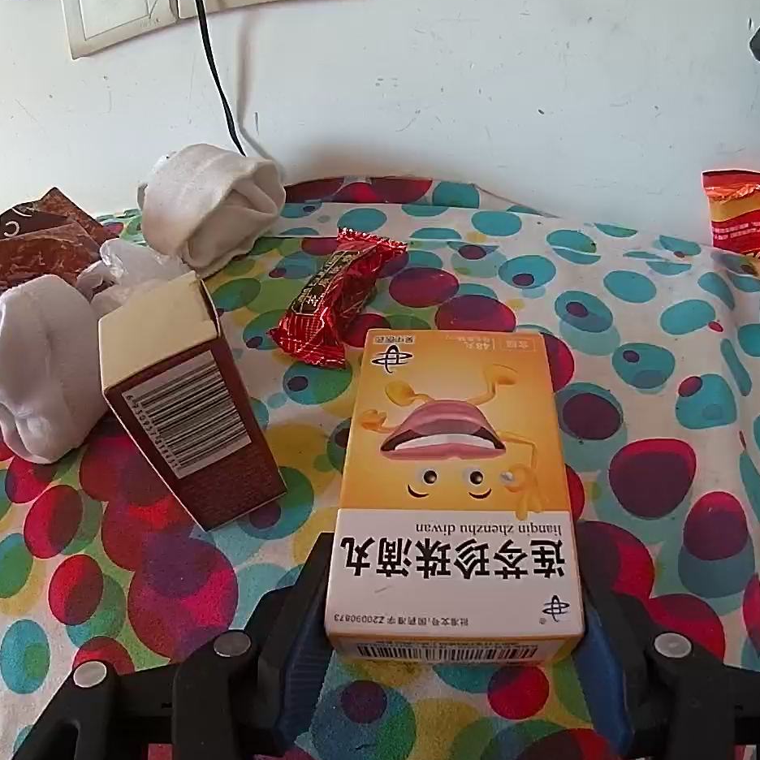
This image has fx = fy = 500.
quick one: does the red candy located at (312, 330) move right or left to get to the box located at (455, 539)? right
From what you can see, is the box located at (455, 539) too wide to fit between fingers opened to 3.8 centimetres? Yes.
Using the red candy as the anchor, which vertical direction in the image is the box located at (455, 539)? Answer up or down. down
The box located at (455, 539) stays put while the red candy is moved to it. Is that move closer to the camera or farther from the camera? closer
